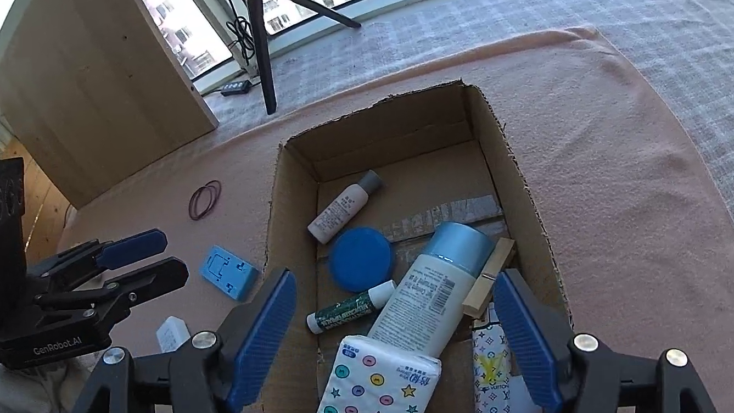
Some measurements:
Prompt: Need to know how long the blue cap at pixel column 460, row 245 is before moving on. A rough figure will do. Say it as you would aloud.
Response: Four centimetres

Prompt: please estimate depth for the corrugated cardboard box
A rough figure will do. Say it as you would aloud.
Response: Twenty-nine centimetres

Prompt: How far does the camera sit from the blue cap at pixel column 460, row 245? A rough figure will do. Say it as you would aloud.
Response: Twenty-one centimetres

